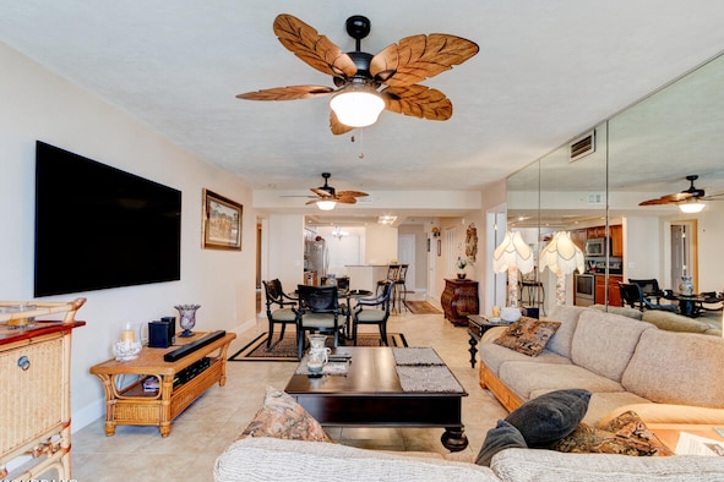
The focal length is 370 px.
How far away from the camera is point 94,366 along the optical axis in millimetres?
2668

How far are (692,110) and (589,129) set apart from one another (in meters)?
1.00

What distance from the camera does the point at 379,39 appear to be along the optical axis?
2.05m

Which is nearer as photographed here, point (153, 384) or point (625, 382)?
point (625, 382)

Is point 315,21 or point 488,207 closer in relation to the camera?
point 315,21

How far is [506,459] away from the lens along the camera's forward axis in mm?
818

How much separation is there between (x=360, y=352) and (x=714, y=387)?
7.29 ft

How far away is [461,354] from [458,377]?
97 cm

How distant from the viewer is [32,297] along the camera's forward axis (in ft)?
7.57

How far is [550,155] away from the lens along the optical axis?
4110mm

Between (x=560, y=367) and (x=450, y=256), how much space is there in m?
6.22

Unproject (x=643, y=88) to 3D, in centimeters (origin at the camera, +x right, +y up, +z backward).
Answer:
(200, 108, -255)

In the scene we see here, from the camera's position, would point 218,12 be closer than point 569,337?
Yes

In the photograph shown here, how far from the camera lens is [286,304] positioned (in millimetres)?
5244

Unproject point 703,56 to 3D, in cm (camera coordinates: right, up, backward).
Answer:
(205, 110, -215)

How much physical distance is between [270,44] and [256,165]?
290 centimetres

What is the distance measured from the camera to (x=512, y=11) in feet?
5.88

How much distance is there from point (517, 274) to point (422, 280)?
795cm

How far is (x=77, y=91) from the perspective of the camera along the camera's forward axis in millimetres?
2708

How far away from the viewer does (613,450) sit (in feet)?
3.53

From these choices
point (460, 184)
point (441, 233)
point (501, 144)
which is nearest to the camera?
point (501, 144)

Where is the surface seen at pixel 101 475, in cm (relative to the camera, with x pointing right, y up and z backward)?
(-151, -136, -214)

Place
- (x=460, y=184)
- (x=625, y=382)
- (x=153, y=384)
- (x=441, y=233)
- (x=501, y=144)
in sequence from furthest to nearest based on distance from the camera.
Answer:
(x=441, y=233), (x=460, y=184), (x=501, y=144), (x=153, y=384), (x=625, y=382)
